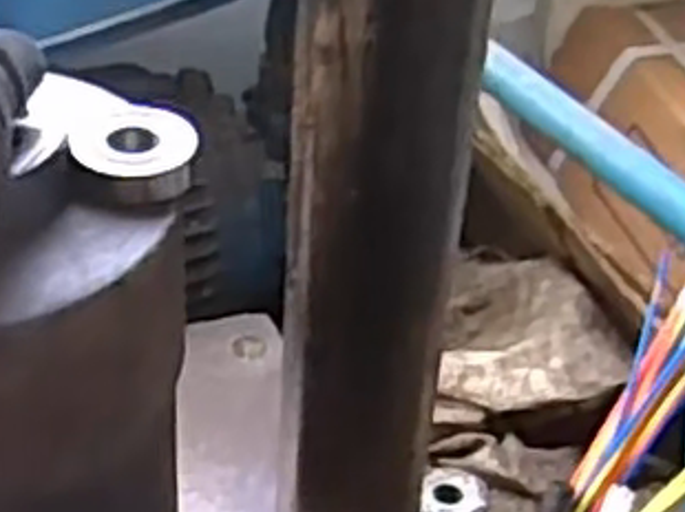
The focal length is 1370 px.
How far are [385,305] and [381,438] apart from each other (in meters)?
0.073

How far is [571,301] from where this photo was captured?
0.897 m

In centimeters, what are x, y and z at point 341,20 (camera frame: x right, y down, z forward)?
(-0.1, -7.5, 44.6)

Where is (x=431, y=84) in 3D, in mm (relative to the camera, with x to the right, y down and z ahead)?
(30, -57, 467)

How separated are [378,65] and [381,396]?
161 mm

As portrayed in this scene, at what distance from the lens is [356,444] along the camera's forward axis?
0.576 metres

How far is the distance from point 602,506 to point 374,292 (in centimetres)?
21.1

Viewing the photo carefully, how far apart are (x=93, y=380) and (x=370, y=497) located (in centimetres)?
21.8

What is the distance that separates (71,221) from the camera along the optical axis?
0.421 m

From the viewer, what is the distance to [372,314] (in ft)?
1.747

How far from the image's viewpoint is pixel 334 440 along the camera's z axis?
57.3 centimetres

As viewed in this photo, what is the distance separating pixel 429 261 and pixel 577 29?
0.751 metres

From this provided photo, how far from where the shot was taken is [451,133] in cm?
48.4

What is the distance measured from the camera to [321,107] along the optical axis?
468 mm

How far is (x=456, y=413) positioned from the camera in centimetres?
81.0

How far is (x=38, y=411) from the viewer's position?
39.0 cm

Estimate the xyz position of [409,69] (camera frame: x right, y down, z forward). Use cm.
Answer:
(2.2, -6.1, 45.8)

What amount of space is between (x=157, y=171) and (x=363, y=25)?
80mm
